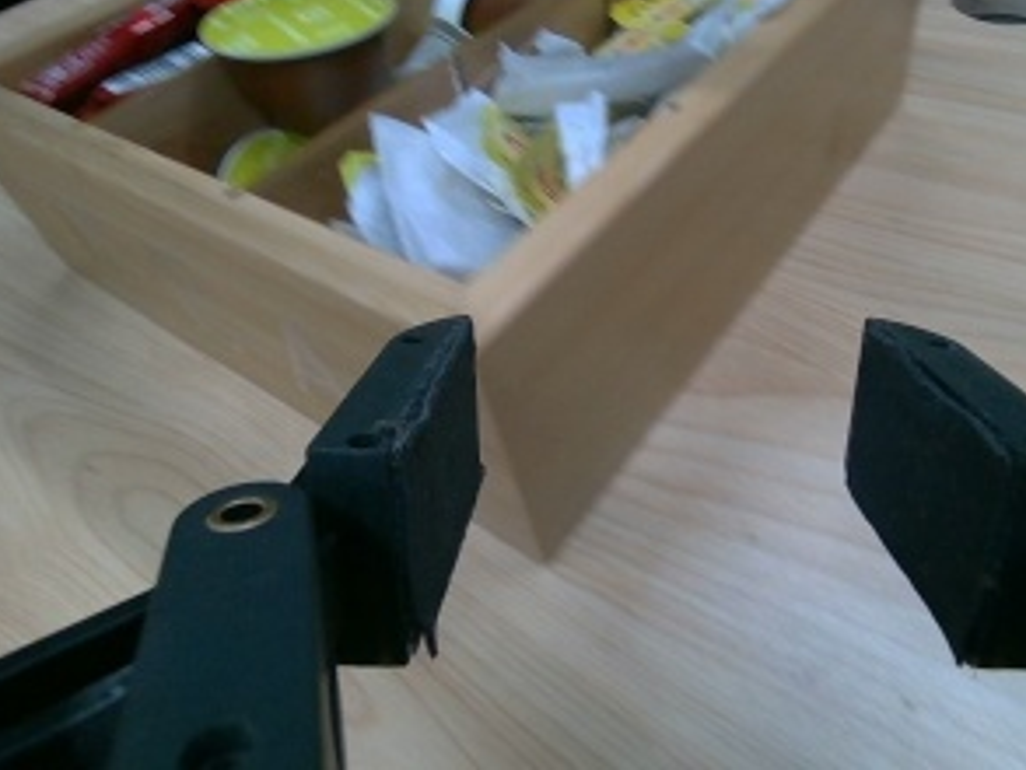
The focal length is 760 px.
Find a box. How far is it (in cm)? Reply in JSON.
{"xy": [604, 306], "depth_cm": 15.6}
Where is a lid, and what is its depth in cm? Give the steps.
Location: (299, 19)
Opposite edges: (204, 19), (390, 19)
Size in the image = 390 - 204 = 186 px
Physical size: about 5.3 cm
Distance from the camera = focal length * physical size / size in the image = 760 * 5.3 / 186 = 21.7 cm
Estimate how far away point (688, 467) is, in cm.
19.3
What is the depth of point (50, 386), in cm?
24.0
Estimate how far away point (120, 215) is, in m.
0.19
